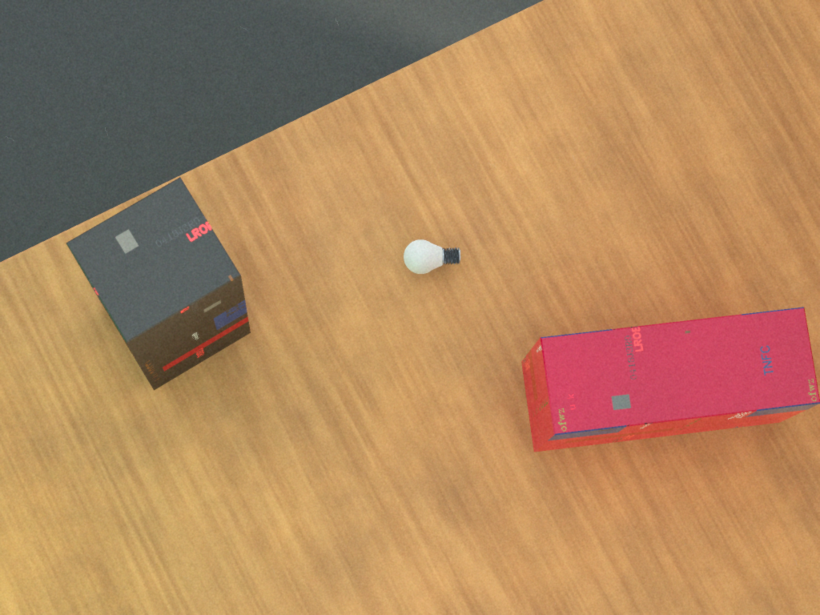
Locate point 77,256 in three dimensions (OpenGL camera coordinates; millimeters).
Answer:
(-184, 28, -982)

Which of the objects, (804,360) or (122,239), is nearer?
(122,239)

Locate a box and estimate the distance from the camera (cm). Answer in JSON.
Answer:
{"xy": [165, 282], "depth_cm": 98.2}

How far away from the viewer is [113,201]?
6.467ft

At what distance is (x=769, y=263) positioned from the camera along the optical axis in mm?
1197

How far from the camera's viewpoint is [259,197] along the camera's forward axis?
3.888 feet

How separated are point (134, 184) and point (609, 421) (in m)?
1.02

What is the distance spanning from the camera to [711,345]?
1.08m

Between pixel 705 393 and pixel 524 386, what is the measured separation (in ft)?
0.45

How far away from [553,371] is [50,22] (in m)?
1.11

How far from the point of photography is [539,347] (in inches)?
42.85

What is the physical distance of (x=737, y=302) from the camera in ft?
3.91

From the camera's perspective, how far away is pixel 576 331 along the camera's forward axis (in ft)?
3.87

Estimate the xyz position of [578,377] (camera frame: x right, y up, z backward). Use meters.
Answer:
(0.102, -0.043, -1.077)

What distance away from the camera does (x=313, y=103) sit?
2.01 metres

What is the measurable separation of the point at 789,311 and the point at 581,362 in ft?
0.44

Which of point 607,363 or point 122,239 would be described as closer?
point 122,239

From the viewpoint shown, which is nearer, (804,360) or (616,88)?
(804,360)
